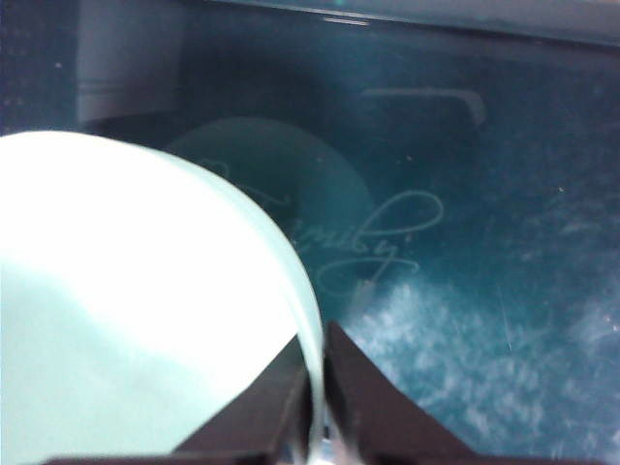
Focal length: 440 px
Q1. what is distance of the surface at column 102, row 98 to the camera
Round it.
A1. Roughly 0.15 meters from the viewpoint.

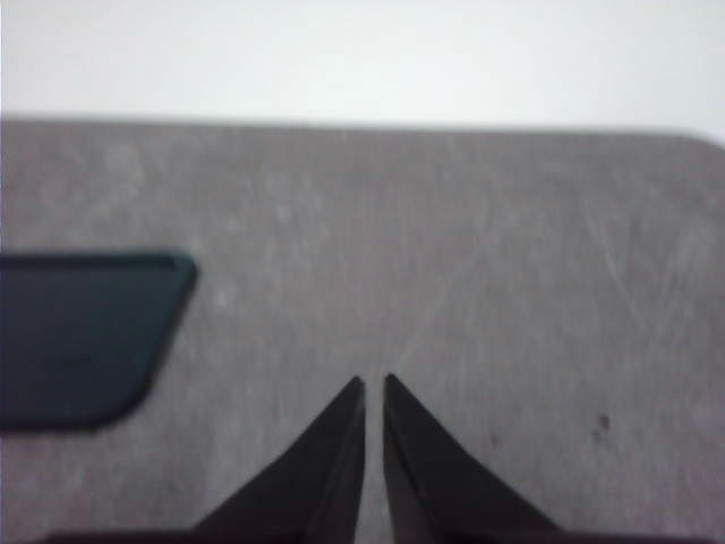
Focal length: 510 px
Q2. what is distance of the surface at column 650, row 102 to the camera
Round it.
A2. Roughly 0.68 meters from the viewpoint.

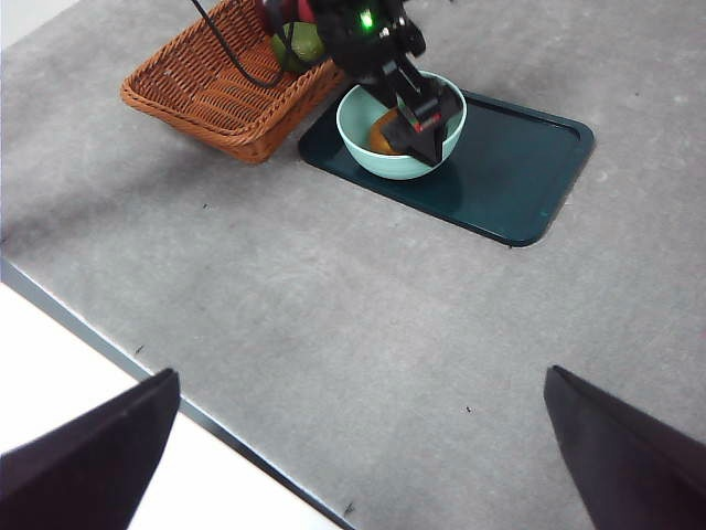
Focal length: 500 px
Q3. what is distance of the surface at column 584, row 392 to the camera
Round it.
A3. Roughly 0.11 meters from the viewpoint.

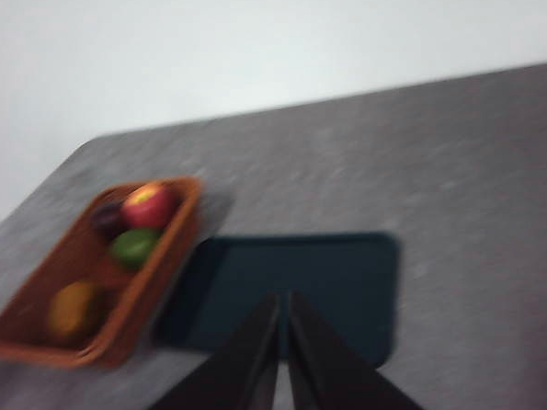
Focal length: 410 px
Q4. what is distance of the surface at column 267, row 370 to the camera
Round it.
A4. Roughly 0.10 meters from the viewpoint.

